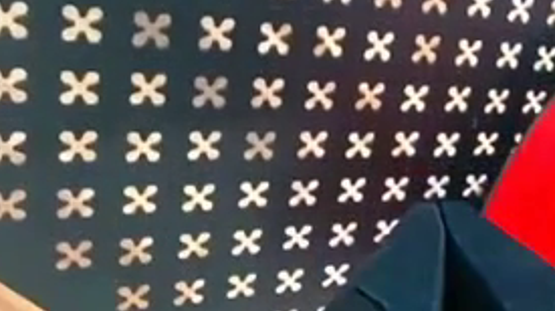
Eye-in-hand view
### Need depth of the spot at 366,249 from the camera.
I'd estimate 35.0 centimetres.

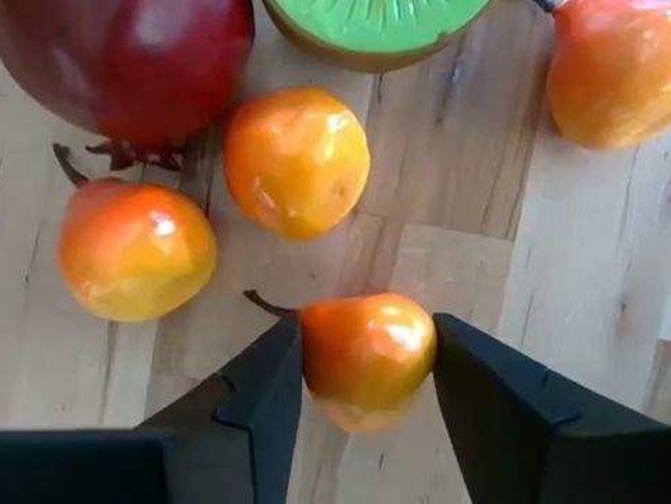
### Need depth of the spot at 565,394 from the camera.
I'd estimate 6.6 centimetres.

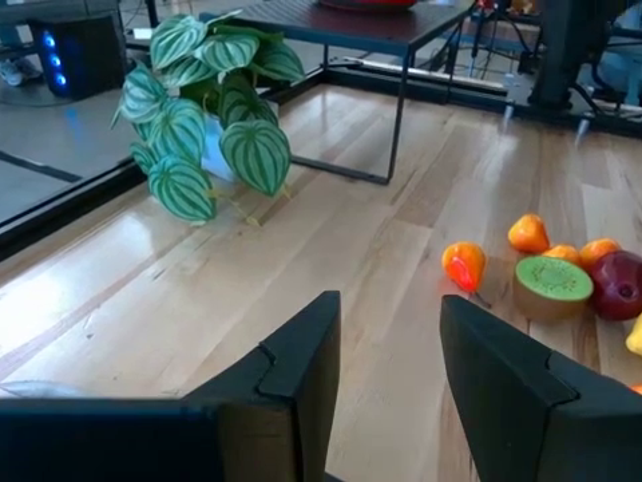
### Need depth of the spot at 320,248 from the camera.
I'd estimate 35.4 centimetres.

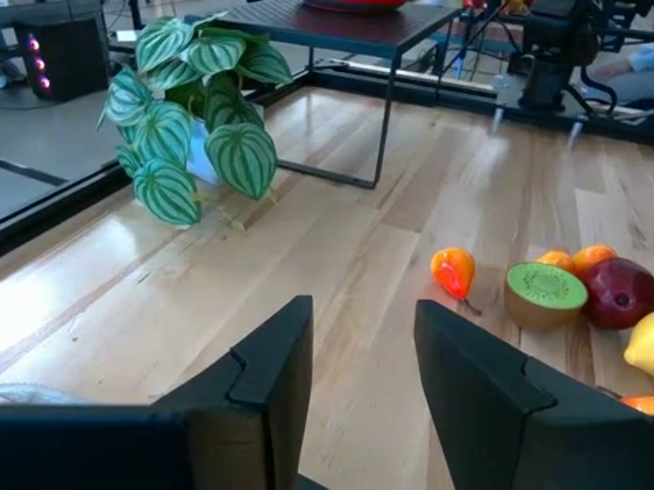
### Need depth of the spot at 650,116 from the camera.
I'd estimate 61.7 centimetres.

